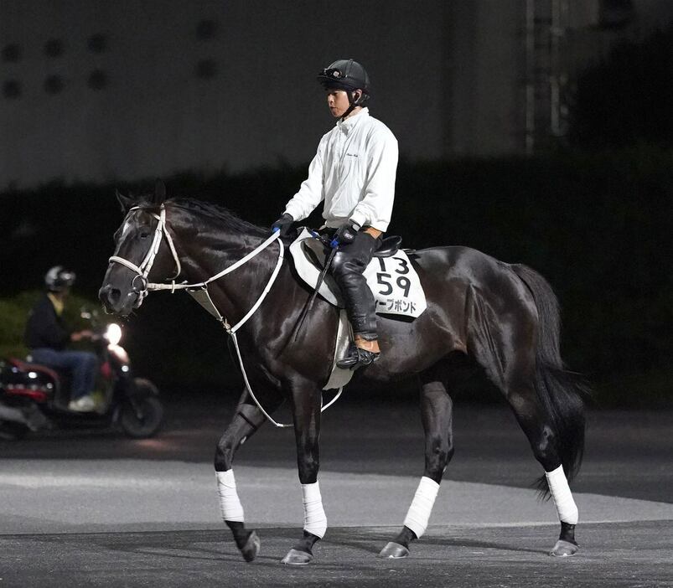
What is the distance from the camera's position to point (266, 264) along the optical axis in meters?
19.2

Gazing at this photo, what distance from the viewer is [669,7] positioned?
2347 inches

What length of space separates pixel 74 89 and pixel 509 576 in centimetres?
5285

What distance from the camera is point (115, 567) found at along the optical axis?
59.0 ft

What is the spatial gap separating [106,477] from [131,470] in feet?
3.87

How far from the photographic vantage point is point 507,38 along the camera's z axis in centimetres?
5812

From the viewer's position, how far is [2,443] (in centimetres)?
3644

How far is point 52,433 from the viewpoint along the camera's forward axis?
128 ft

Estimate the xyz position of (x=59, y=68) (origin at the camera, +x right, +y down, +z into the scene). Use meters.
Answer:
(-5.79, -4.73, 70.19)

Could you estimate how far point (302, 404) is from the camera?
18781mm

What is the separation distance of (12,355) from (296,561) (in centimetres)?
2276

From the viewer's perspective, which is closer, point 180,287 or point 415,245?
point 180,287

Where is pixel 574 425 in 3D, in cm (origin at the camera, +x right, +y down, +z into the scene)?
(149, 82, 2095)

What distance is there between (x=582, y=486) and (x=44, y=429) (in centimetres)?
1150

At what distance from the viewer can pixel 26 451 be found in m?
34.4

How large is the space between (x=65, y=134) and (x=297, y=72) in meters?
8.01

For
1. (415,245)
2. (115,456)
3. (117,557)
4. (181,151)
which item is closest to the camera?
(117,557)

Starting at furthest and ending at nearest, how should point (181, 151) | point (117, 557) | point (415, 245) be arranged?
1. point (181, 151)
2. point (415, 245)
3. point (117, 557)

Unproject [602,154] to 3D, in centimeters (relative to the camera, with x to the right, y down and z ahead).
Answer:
(385, -202, 4856)

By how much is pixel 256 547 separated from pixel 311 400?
36.8 inches

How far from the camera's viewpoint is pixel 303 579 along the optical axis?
17312mm

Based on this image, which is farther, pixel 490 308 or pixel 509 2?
pixel 509 2
